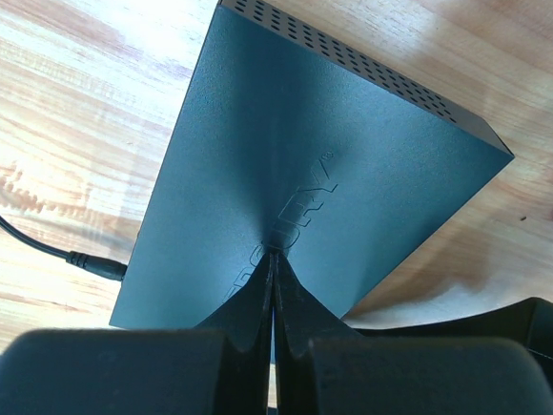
In the actual world, the spot at (270, 227) is how far from the spot at (319, 375)?
(a) 0.225 meters
(b) 0.105 meters
Answer:
b
What's the depth of the spot at (296, 193) in this frame?
(a) 0.057 meters
(b) 0.125 meters
Answer:
b
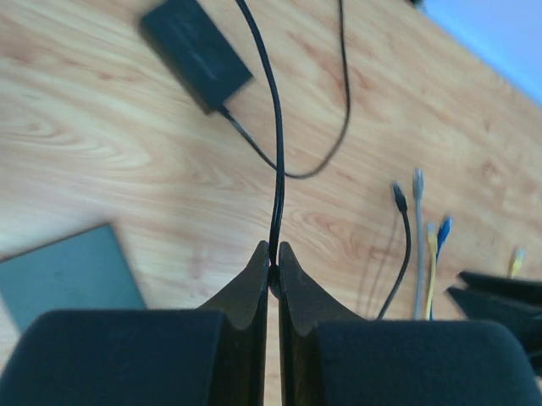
In the actual world, the spot at (174, 90) is how far from the spot at (192, 116)?
(a) 0.062 meters
(b) 0.124 meters
(c) 0.031 meters
Answer:
c
What's the depth of the spot at (204, 204) in this frame?
(a) 0.360 meters
(b) 0.656 meters
Answer:
a
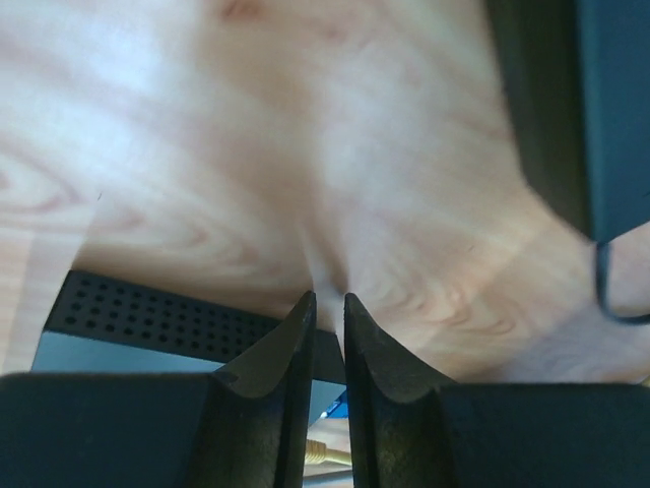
In the actual world, the spot at (173, 52) is how far from the spot at (84, 129)?
(a) 0.056 meters
(b) 0.030 meters
Answer:
b
What's the depth of the spot at (173, 52) in this frame?
(a) 0.156 meters
(b) 0.090 meters
Answer:
b
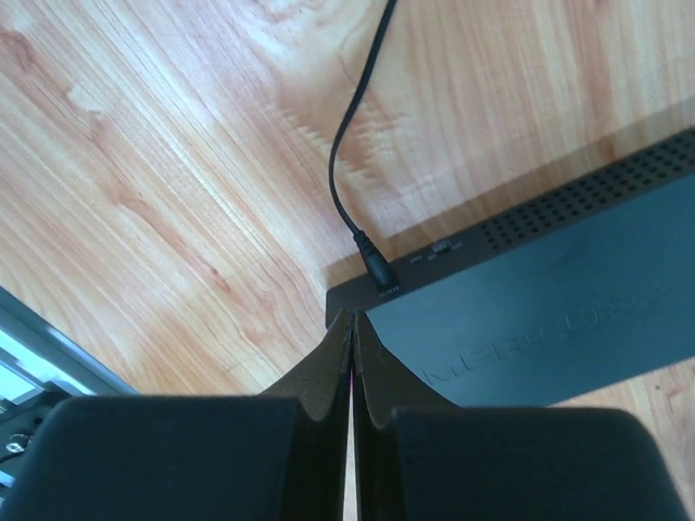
In the actual world, the spot at (408, 181) is how far from the spot at (249, 122)?
(a) 0.091 meters
(b) 0.043 meters
(c) 0.063 meters
(d) 0.030 meters
Answer:
c
What's the depth of the spot at (62, 266) in this frame?
(a) 0.111 meters
(b) 0.178 meters
Answer:
b
